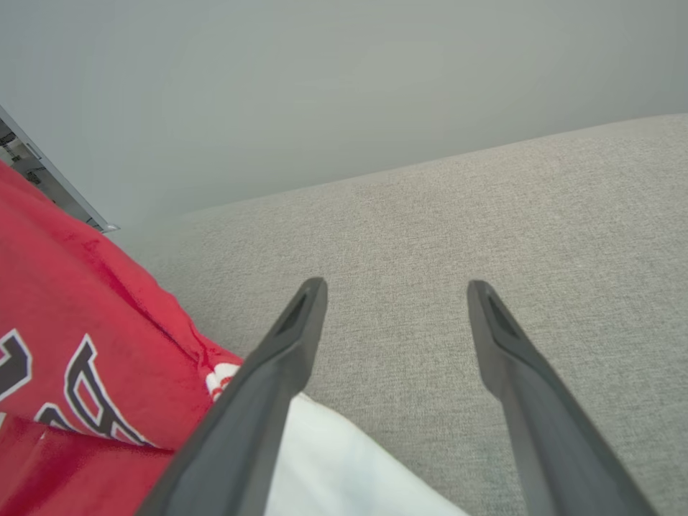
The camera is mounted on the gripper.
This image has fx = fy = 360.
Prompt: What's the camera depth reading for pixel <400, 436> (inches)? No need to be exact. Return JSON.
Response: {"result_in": 7}

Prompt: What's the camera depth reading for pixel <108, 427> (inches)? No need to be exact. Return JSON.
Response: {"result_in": 7}

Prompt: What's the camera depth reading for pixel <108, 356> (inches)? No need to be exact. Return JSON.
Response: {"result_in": 7}

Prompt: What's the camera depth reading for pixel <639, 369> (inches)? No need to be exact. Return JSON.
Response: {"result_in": 6}

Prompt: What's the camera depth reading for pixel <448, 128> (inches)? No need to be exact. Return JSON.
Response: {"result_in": 21}

